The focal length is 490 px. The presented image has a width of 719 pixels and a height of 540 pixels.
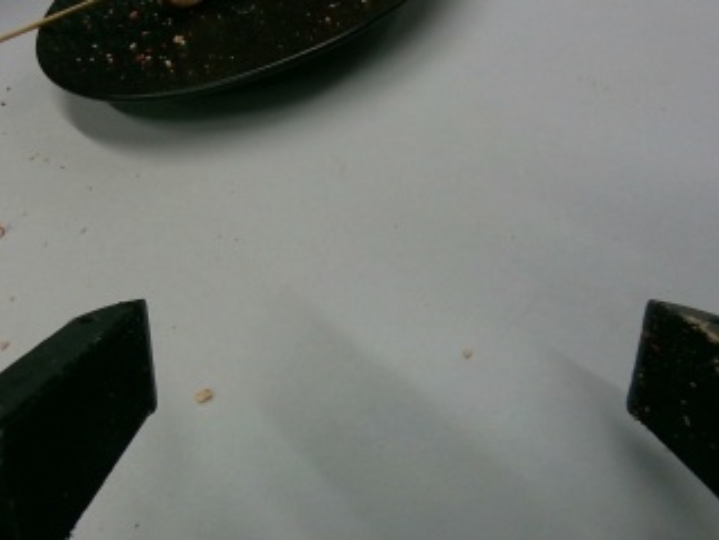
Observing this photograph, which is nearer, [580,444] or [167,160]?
[580,444]

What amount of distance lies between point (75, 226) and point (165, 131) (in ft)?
0.175

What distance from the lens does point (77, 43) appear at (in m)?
0.225

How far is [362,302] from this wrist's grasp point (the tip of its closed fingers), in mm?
23

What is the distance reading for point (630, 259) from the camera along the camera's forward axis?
12.7 centimetres

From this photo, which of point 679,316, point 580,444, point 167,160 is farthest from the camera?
point 167,160

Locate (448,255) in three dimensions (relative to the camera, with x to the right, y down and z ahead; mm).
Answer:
(25, -4, 138)

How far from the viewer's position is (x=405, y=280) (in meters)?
0.136

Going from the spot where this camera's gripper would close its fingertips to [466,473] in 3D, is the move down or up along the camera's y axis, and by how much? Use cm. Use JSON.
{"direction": "down", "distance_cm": 3.7}

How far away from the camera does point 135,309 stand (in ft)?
0.261

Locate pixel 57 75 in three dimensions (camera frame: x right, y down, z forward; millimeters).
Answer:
(-128, -82, 202)

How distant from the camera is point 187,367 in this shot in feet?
0.440

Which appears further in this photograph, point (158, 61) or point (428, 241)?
point (158, 61)

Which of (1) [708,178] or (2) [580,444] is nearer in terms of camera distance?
(2) [580,444]

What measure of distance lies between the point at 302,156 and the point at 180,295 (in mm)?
65

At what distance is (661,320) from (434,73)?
13.9cm

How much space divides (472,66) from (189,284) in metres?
0.130

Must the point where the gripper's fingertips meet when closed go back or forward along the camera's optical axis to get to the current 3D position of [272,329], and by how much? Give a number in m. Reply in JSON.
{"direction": "forward", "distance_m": 0.023}

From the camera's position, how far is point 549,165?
0.150m

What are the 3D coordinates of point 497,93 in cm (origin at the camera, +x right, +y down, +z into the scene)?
(4.9, -6.2, 17.3)

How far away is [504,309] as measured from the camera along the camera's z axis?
126 millimetres

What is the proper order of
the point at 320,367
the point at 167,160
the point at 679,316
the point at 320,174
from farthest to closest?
the point at 167,160 > the point at 320,174 > the point at 320,367 > the point at 679,316

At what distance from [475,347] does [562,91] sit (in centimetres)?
10.0

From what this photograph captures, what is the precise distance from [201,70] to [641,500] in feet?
0.628

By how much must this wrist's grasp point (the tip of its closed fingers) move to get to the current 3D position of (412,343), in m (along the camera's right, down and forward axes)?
(0.008, 0.012, 0.013)

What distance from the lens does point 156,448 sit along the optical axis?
4.81 inches

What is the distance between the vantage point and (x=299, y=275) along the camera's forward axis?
145 millimetres
